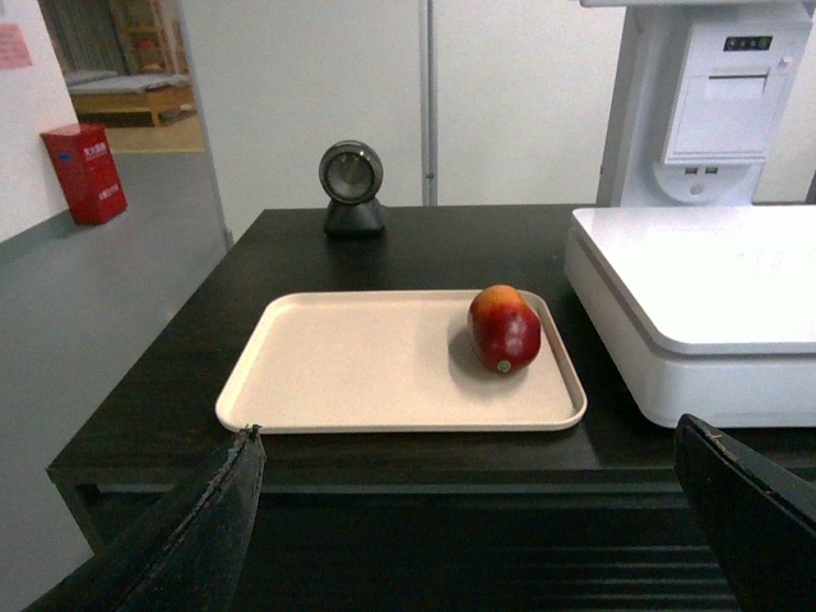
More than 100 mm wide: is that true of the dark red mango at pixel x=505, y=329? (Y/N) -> N
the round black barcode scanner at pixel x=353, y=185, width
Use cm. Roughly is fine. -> 8
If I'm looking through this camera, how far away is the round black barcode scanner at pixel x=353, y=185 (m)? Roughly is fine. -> 0.74
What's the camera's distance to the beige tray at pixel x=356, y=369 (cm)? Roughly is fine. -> 47
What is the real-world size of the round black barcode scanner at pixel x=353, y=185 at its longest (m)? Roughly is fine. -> 0.13
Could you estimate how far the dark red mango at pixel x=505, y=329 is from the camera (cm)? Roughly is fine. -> 43
